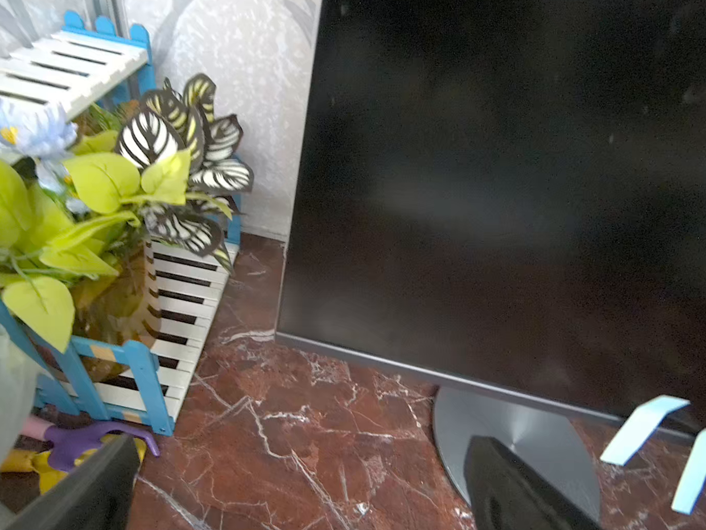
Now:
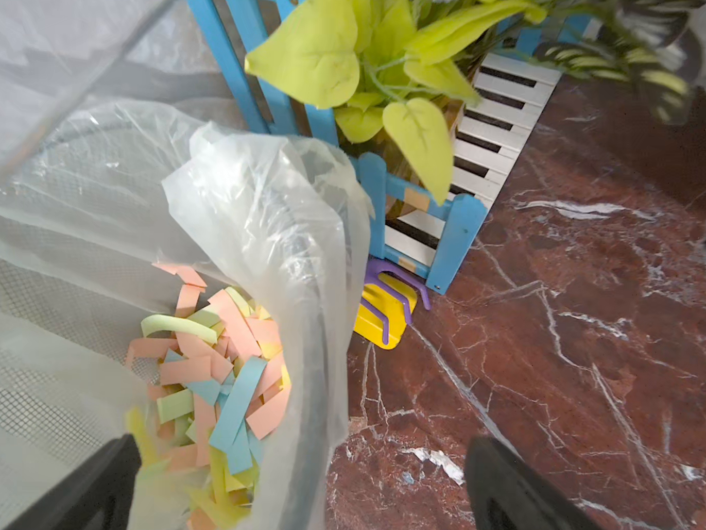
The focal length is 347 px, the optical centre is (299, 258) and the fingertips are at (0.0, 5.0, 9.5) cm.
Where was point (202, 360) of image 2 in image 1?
out of view
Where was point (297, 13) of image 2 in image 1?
out of view
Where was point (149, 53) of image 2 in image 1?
out of view
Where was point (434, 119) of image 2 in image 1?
[56, 290]
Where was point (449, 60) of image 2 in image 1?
[79, 248]
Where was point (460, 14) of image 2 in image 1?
[90, 220]
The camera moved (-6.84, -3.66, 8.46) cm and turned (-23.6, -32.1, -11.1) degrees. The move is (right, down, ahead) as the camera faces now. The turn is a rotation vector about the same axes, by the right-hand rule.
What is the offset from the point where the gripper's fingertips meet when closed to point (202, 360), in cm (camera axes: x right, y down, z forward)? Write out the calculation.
In image 1: out of view, so can't triangulate
Depth by eye ≈ 31.5 cm
Right of the camera ≈ -8.8 cm
Down from the camera ≈ 8.6 cm
From the fingertips = (right, down, depth) − fingertips = (-8.8, 8.6, 31.5) − (0.0, 5.0, 9.5) = (-8.8, 3.6, 22.0) cm
Between the fingers? no
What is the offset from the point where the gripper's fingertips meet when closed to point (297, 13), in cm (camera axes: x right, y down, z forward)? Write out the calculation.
In image 1: out of view, so can't triangulate
Depth by eye ≈ 14.5 cm
Right of the camera ≈ -0.1 cm
Down from the camera ≈ -9.6 cm
From the fingertips = (right, down, depth) − fingertips = (-0.1, -9.6, 14.5) − (0.0, 5.0, 9.5) = (-0.1, -14.6, 5.0) cm
Between the fingers? no
